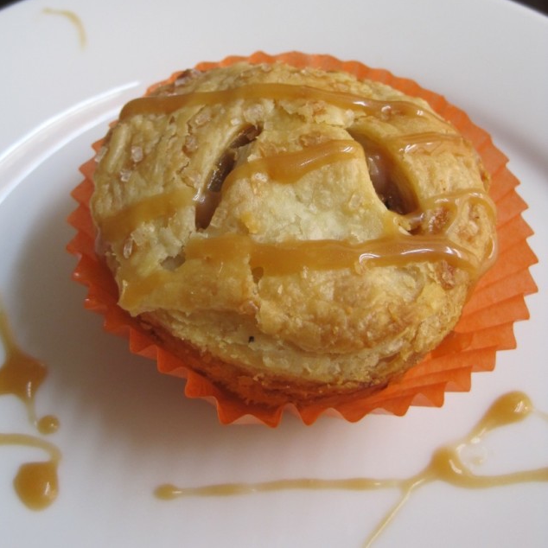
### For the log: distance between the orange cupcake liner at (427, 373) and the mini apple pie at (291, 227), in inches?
1.5 inches

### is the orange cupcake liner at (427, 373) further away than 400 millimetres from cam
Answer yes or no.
No

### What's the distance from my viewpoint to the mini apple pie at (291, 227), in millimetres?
191 millimetres

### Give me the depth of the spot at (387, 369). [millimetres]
192 millimetres

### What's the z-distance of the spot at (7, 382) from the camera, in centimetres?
20.4 centimetres

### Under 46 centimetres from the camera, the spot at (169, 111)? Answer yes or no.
Yes

